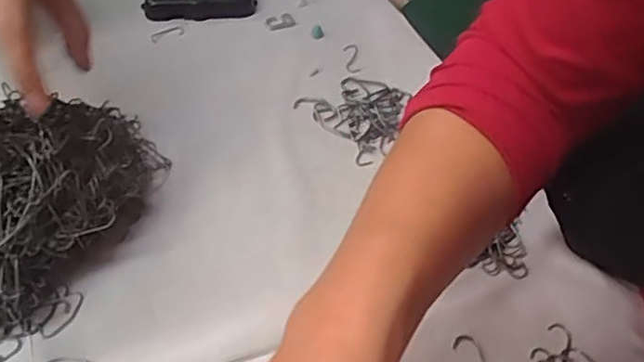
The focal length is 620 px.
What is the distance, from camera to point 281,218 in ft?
1.44

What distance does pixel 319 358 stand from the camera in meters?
0.22

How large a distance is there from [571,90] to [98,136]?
0.27m

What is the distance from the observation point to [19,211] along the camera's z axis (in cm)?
33.2

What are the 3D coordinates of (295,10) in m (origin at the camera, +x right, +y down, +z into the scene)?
(-0.028, -0.172, 0.615)

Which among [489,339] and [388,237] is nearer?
[388,237]

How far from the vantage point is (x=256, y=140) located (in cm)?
49.0

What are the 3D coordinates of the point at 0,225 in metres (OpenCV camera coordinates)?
(-0.183, 0.025, 0.337)

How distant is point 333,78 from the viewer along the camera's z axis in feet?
1.79

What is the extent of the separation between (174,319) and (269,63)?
265 mm

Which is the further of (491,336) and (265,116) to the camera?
(265,116)

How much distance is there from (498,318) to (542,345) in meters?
0.03

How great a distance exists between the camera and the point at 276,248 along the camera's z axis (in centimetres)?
41.8

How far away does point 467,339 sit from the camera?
15.00 inches

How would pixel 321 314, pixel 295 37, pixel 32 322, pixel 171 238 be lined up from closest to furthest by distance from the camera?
pixel 321 314, pixel 32 322, pixel 171 238, pixel 295 37

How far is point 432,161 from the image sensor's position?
0.29 meters

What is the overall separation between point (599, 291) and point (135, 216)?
12.21 inches

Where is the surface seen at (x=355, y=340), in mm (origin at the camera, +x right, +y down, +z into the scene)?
(11, 56, 221)

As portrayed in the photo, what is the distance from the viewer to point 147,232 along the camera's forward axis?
16.57 inches

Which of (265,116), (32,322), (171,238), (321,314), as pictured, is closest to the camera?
(321,314)

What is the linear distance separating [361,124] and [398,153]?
0.20 m

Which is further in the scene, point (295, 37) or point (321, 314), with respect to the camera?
point (295, 37)

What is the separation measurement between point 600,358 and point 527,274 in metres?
0.06
